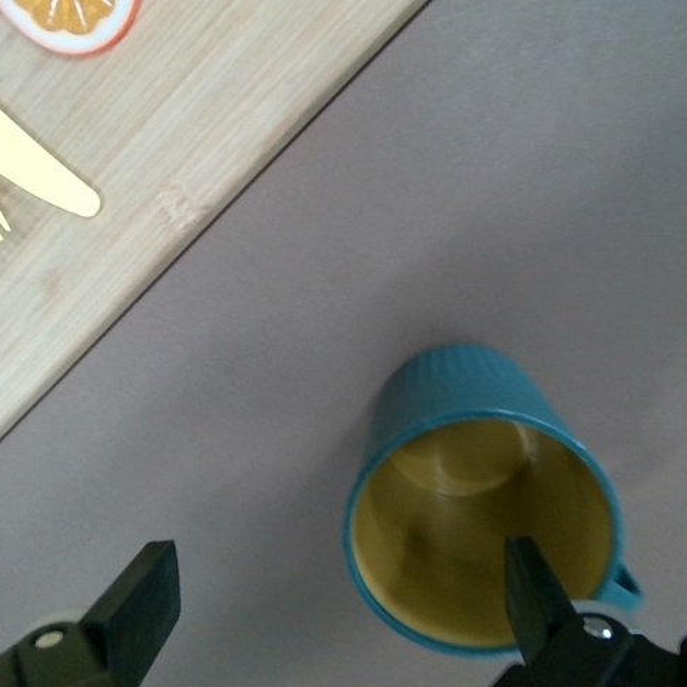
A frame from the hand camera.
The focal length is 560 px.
> Tell me which way, left or right, the TCP should go for the cup at pixel (481, 493).
Right
